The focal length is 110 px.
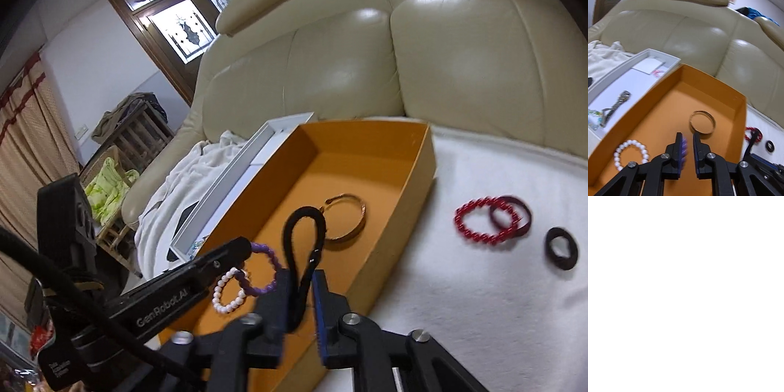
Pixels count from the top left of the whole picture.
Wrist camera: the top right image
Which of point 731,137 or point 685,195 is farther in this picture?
point 731,137

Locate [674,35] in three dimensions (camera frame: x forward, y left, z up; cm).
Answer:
(38.7, 4.8, 25.8)

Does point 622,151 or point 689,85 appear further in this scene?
point 689,85

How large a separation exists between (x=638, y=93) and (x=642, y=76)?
7.3cm

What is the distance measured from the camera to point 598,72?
26.9cm

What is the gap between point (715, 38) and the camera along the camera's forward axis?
1.313 feet

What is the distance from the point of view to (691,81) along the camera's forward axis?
0.316 meters

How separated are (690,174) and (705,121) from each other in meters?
0.127

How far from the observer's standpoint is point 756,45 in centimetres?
41.9

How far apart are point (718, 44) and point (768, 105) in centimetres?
32.9

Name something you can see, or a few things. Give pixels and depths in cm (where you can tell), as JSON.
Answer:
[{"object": "white tray", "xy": [631, 65], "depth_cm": 31.1}, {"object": "pearl bracelet", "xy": [631, 155]}, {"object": "orange box", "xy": [714, 82], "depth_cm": 28.7}, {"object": "gold bangle", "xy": [702, 122]}]

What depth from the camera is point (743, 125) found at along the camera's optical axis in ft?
0.663

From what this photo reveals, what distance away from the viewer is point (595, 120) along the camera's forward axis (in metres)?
0.166

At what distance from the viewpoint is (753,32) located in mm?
411

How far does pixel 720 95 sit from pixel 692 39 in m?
0.262

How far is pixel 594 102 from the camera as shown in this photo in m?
0.193

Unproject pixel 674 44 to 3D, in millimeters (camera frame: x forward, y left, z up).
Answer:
(387, 45, 213)

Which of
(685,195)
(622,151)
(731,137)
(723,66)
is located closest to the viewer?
(685,195)
